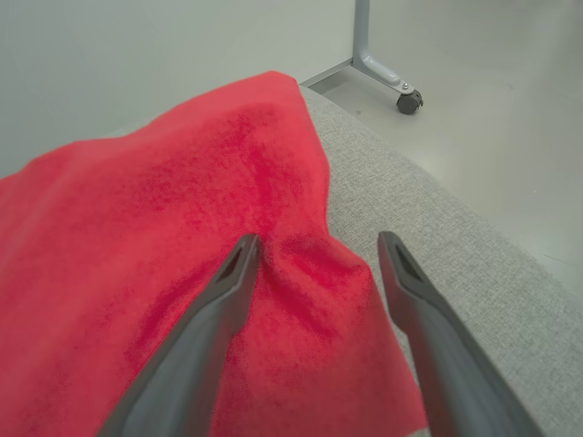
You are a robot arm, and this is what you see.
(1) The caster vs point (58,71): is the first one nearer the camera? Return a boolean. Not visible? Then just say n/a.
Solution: False.
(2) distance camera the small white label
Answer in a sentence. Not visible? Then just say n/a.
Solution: n/a
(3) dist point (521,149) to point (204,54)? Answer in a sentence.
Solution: The real-world distance between point (521,149) and point (204,54) is approximately 764 millimetres.
